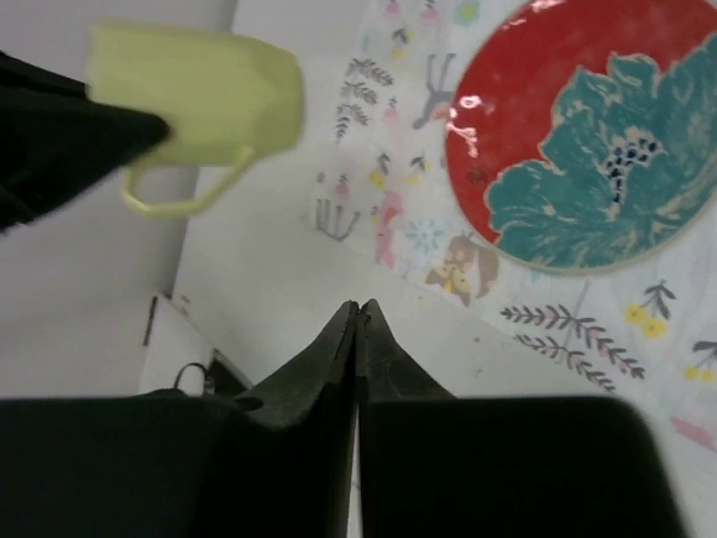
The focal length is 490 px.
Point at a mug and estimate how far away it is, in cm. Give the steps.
Pixel: (225, 89)
Edge pixels: (182, 216), (201, 31)
Span in pixels = √((201 − 182)² + (216 − 31)²) = 186 px
Actual span ≈ 10.5 cm
Distance from the camera = focal length × actual span ÷ span in pixels = 490 × 10.5 ÷ 186 = 27.7 cm
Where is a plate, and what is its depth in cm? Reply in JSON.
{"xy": [596, 123], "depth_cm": 35.2}
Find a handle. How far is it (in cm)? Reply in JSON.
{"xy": [162, 210], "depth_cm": 27.3}
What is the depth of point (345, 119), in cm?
53.7
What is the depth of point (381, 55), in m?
0.51
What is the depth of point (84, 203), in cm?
68.4
